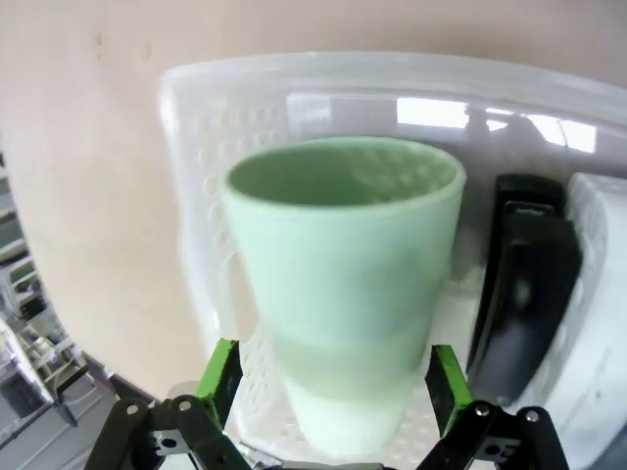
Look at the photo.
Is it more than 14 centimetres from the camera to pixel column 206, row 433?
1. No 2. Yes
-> 1.
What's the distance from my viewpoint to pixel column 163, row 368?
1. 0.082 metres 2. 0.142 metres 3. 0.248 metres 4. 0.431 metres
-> 4.
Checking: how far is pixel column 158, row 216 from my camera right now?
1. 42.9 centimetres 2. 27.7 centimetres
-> 2.
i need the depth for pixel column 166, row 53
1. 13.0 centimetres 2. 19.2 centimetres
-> 2.
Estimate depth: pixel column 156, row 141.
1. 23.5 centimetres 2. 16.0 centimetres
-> 1.
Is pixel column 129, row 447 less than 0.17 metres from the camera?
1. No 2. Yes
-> 2.
